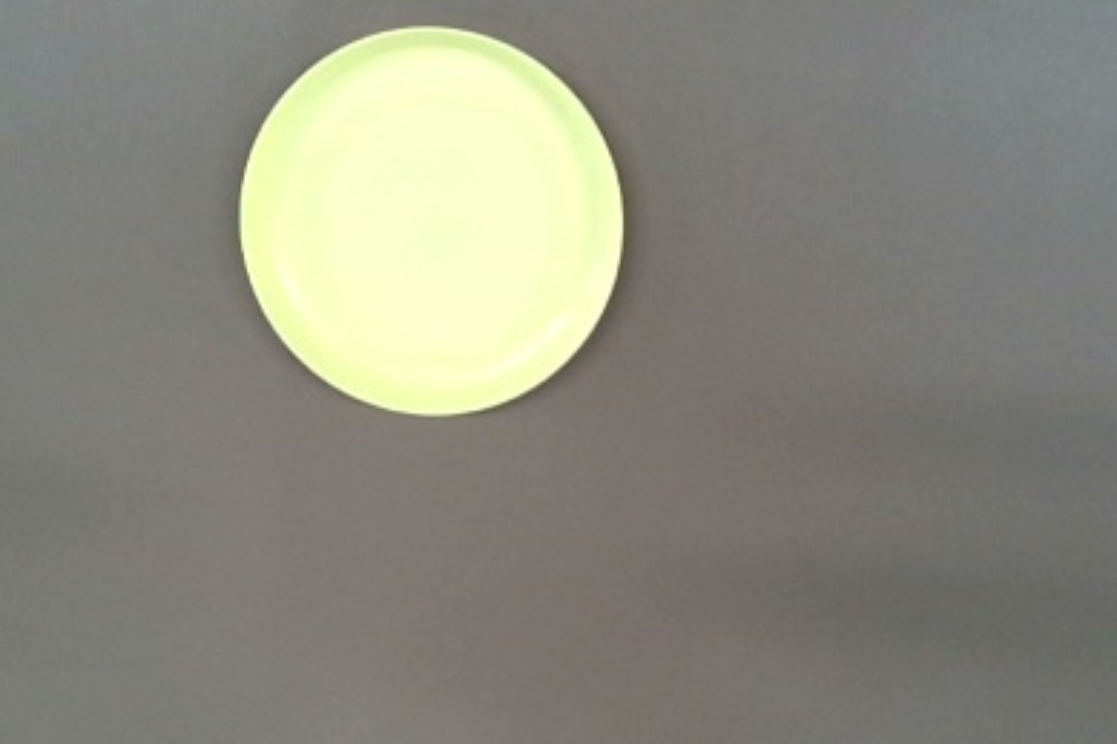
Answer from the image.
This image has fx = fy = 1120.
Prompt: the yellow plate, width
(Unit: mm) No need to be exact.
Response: 184 mm

